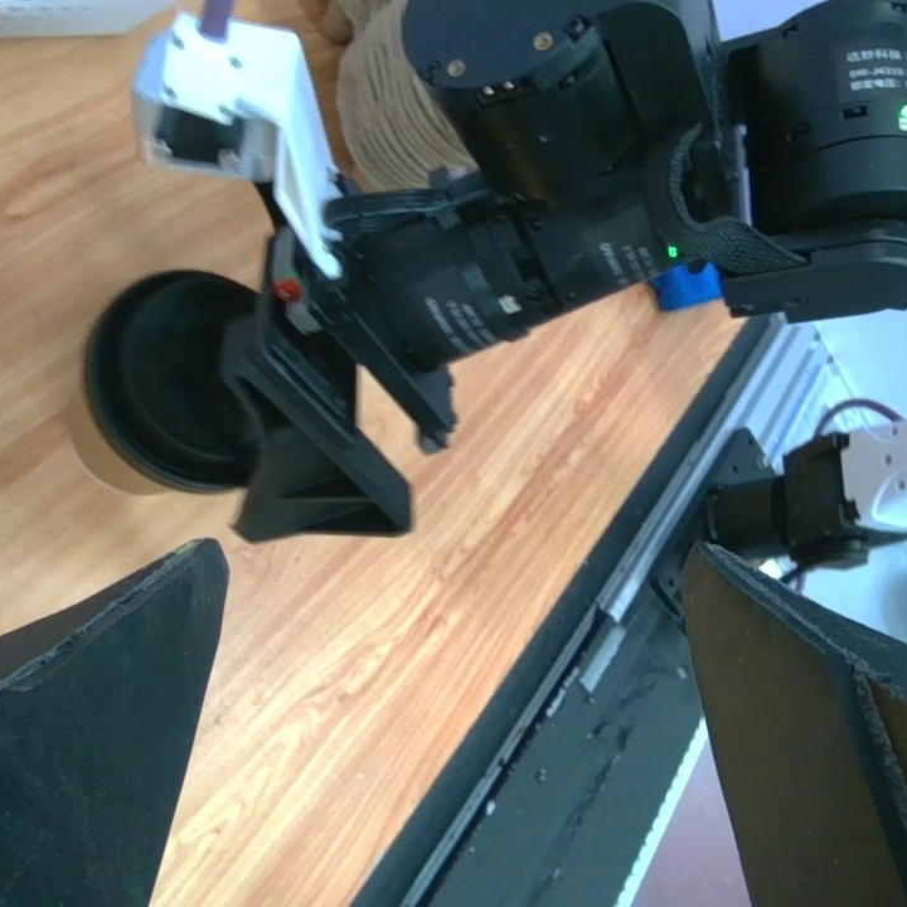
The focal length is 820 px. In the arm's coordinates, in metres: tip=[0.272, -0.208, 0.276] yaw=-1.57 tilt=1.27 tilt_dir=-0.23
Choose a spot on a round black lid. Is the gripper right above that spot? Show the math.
Round black lid: at (155, 377)
Going straight down, the gripper lands at: (86, 654)
Error right in the picture ~ -0.015 m (measured parallel to the ground, though from here the point appears right of the landing spot)
Error up in the picture ~ 0.090 m
Picture right, in the arm's axes = (cos(yaw), sin(yaw)) = (cos(-1.57), sin(-1.57)) = (0.001, -1.000)
Picture up, in the arm's axes = (-sin(yaw), cos(yaw)) = (1.000, 0.001)
Move = error right * picture right + error up * picture up = -0.015 * (0.001, -1.000) + 0.090 * (1.000, 0.001) = (0.090, 0.015) m
Goal = tip + move = (0.272, -0.208) + (0.090, 0.015) = (0.362, -0.193) m
Distance to move = sqrt(0.090**2 + 0.015**2) = 0.091 m
Lined up (within 0.02 m)? 0.091 >= 0.02, so no
